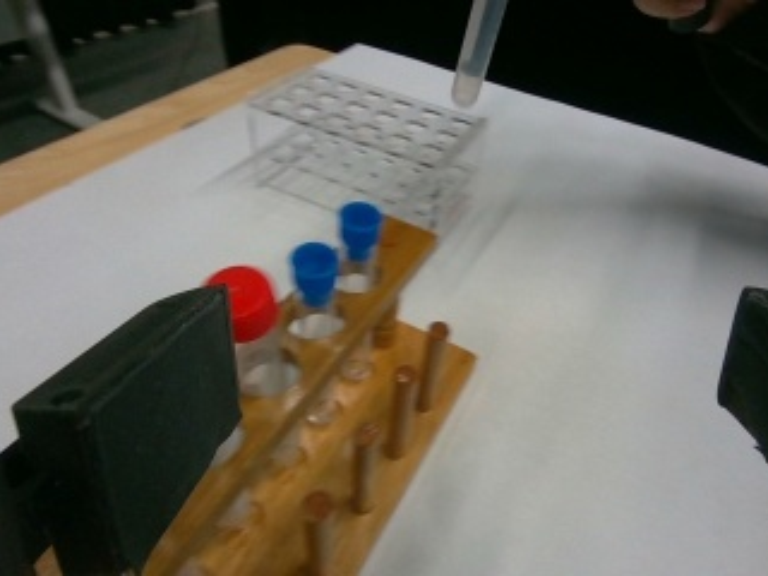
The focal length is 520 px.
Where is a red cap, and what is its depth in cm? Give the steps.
Position in the image: (250, 286)
Endpoints: (231, 267), (264, 331)
Size in pixels = sqrt((264 - 231)^2 + (331 - 267)^2) = 72 px
Actual size ≈ 2.1 cm
Distance = focal length * actual size / size in pixels = 520 * 2.1 / 72 = 15.2 cm
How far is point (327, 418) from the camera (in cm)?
25.1
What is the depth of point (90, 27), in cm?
207.4
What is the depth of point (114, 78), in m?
1.918
